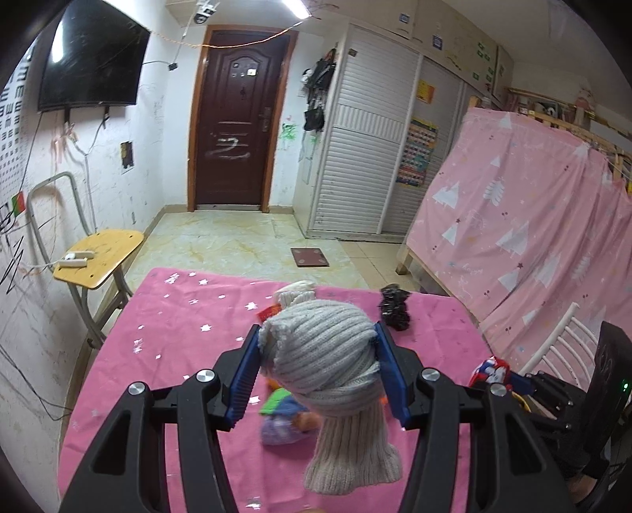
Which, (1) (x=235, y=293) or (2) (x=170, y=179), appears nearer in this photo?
(1) (x=235, y=293)

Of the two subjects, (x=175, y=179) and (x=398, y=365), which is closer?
(x=398, y=365)

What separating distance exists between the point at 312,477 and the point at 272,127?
255.4 cm

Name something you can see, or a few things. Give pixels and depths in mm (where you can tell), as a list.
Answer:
- wooden chair (99, 256)
- pink table (177, 327): 269 mm

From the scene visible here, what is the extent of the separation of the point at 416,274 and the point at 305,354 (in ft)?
6.298

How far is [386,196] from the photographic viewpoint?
7.165 ft

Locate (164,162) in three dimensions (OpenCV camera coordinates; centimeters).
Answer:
(-155.8, -108.1, 193.0)

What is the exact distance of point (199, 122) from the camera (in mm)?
1876

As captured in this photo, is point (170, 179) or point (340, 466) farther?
point (170, 179)

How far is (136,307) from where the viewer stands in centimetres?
27.2

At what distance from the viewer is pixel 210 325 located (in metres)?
0.286

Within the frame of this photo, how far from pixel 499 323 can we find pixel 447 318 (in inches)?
40.97

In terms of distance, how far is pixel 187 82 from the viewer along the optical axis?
1.542 meters

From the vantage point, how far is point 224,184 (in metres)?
2.339

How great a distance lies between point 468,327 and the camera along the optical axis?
37.4 cm

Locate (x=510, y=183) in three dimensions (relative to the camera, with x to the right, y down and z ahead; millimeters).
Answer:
(1181, -526, 1066)

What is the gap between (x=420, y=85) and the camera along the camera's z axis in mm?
1624

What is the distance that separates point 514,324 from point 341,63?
6.961 ft
